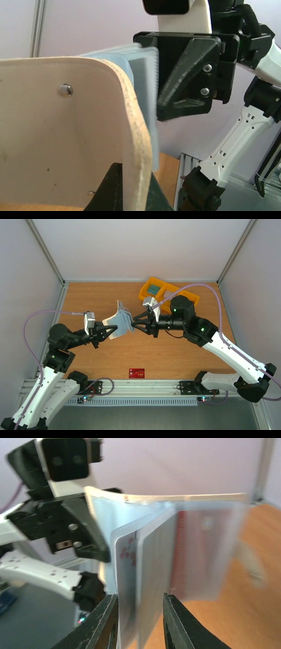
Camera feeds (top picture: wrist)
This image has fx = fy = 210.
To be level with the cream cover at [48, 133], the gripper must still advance four centimetres.
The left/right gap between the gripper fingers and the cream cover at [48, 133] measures five centimetres to the left.
